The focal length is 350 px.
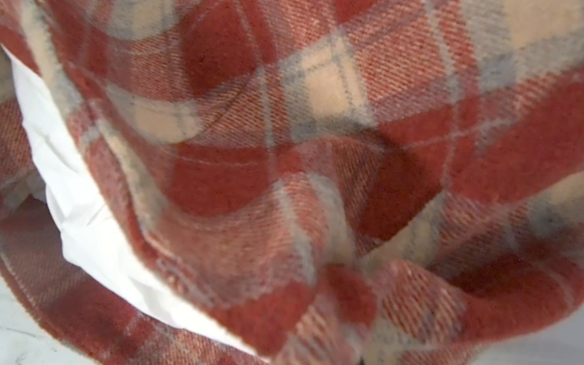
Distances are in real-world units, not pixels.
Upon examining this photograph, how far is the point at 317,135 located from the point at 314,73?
27mm

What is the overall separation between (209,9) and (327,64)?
70 mm

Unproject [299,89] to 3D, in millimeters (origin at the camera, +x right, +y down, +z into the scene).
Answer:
(4, -42, 163)

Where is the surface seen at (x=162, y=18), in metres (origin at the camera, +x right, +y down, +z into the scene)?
(-0.067, -0.082, 0.184)

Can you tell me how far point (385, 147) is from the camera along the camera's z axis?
15.4 centimetres

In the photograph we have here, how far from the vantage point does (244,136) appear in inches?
6.84

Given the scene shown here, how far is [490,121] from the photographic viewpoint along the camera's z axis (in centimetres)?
13.5

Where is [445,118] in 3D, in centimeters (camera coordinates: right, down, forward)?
(6.6, -2.6, 14.0)

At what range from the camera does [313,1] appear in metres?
0.15

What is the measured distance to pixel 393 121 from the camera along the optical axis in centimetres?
14.8

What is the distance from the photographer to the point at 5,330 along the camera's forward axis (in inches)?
9.55

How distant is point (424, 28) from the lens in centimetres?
13.1

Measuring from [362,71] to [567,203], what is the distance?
11.1 centimetres

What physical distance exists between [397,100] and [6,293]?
0.26 meters

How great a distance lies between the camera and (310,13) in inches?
6.02

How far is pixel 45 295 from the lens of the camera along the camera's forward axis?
0.22 m

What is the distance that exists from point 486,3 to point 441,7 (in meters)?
0.02

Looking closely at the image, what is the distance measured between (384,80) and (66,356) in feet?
0.75
